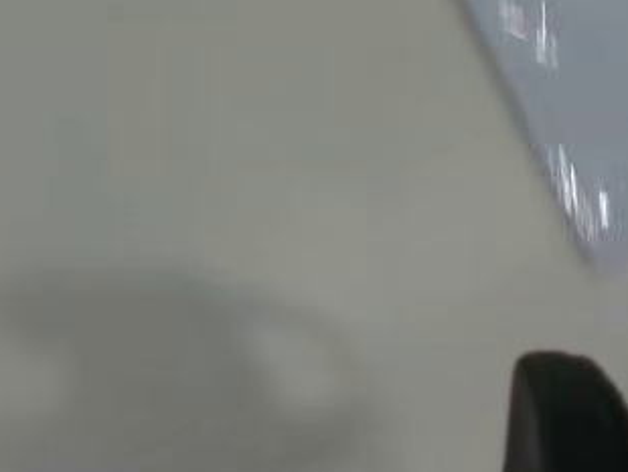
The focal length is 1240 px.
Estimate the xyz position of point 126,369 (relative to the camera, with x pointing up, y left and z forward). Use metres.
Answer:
(-0.061, 0.086, 0.568)

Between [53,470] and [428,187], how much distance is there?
0.706 ft

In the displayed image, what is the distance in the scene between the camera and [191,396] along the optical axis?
570 mm

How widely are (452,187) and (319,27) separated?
9.9cm

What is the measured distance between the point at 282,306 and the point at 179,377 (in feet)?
0.19

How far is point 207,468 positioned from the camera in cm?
56.8

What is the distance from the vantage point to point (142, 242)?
573 millimetres

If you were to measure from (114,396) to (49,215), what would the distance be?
0.289 feet

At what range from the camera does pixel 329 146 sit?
1.916 feet

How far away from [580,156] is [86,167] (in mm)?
233

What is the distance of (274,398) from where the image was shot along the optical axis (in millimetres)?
573

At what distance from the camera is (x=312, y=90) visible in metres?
0.58

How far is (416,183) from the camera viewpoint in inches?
23.08

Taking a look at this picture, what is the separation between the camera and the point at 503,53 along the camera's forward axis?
0.59m

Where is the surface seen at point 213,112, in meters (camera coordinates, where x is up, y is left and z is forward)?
(0.058, 0.047, 0.580)

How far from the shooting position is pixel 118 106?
1.891 feet

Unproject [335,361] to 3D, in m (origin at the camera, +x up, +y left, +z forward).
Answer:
(-0.058, -0.010, 0.577)

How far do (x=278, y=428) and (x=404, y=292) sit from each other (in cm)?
8.5
